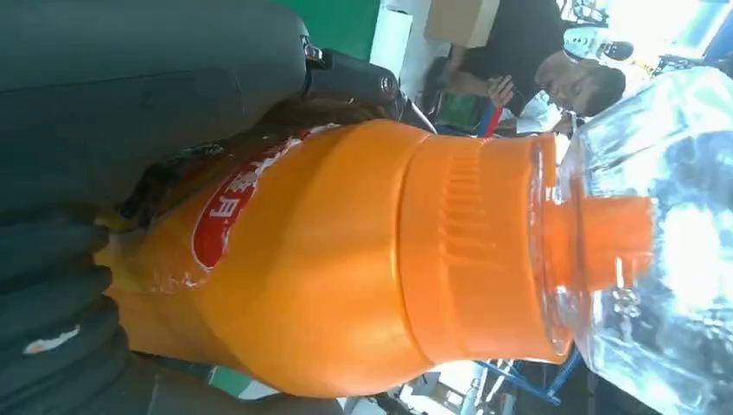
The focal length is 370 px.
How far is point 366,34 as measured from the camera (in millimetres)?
678
